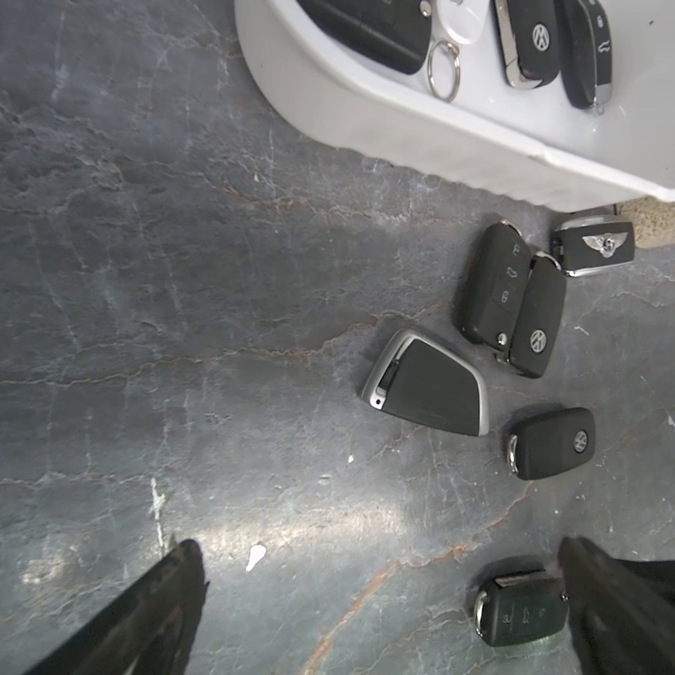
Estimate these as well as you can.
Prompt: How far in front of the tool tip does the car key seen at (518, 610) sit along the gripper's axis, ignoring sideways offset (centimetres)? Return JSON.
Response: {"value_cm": 6.8}

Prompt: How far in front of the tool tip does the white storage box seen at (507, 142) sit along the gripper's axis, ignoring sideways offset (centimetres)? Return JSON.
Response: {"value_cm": 8.9}

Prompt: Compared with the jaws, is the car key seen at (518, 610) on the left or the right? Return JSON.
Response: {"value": "right"}

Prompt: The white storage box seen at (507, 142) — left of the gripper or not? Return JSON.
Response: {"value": false}

